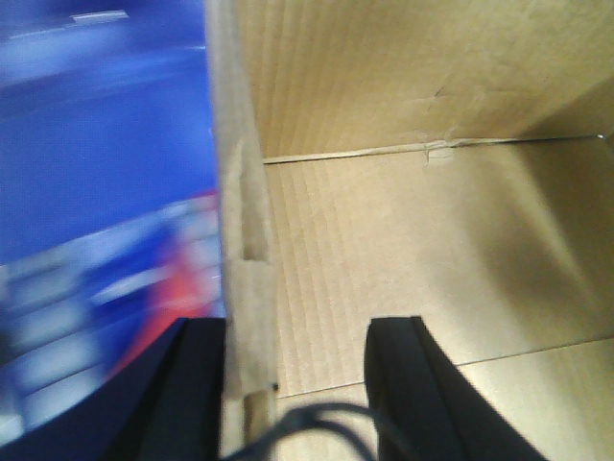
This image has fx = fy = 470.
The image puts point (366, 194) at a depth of 32.6 cm.
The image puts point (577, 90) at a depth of 31.3 cm.
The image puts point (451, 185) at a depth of 33.8 cm.
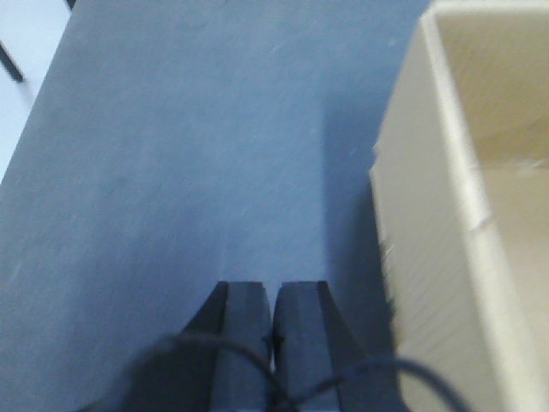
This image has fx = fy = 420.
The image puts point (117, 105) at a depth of 53.0 cm.
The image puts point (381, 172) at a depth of 42.4 cm.
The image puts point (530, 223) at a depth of 40.7 cm.
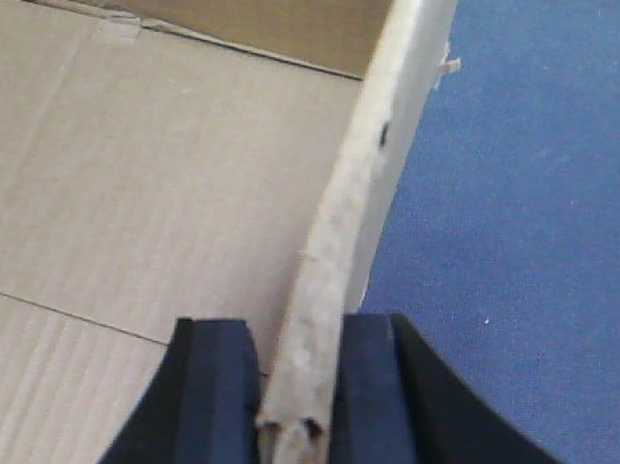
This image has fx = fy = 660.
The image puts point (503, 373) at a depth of 48.4 cm.
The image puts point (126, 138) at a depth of 31.3 cm.
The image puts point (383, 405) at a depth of 8.8 cm.
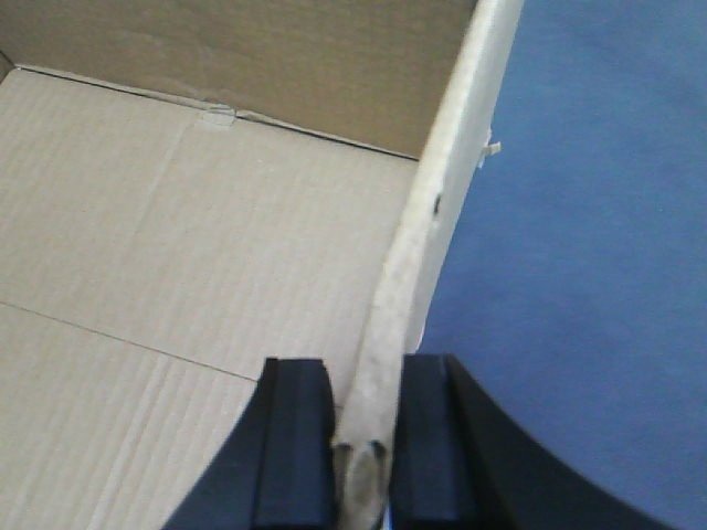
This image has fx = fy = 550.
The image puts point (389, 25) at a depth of 23.7 cm.
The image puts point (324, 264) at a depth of 30.4 cm.
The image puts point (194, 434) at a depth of 27.2 cm.
